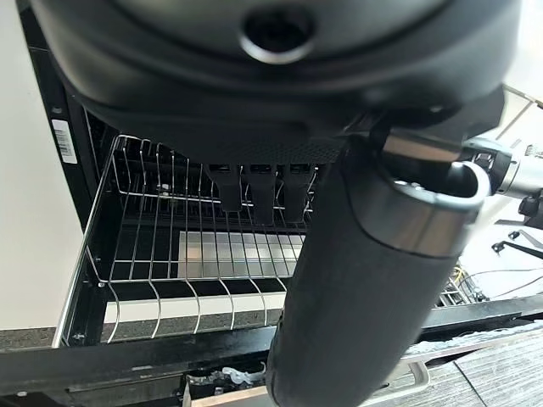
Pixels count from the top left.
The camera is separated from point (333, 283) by 0.074 m.
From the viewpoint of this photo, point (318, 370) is 0.091 m away.
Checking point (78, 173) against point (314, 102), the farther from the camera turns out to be point (78, 173).
